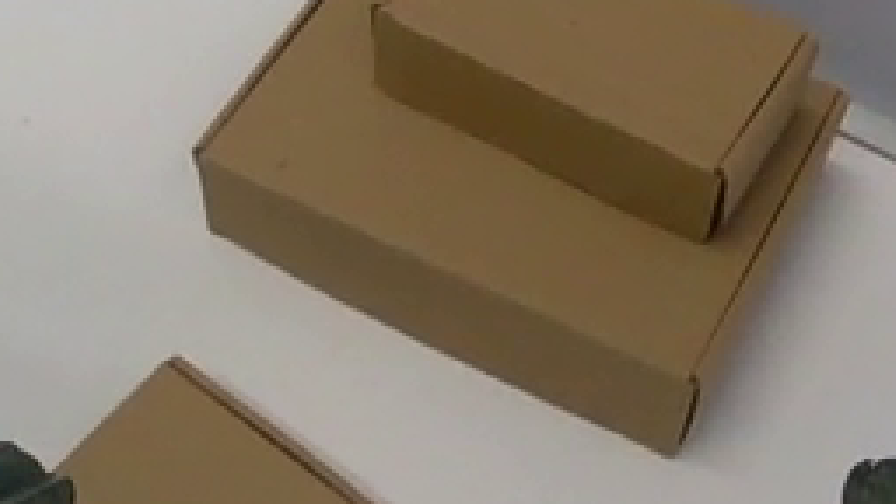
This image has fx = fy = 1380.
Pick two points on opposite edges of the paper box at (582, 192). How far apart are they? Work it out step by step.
Actual size: about 26.3 cm
Opposite edges: (273, 45), (763, 279)
Apparent size = sqrt((763 - 273)^2 + (279 - 45)^2) = 543 px
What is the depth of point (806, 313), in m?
0.677
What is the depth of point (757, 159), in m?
0.607
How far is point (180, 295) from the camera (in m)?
0.678
